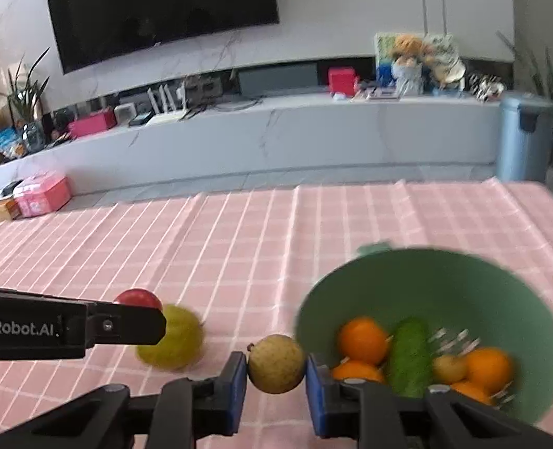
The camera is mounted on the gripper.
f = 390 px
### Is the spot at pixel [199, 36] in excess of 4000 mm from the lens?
no

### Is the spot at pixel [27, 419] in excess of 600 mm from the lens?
no

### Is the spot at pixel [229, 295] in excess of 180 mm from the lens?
yes

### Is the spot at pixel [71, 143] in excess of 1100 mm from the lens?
yes

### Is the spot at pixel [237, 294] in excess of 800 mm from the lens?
no

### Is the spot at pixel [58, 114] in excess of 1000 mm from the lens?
yes

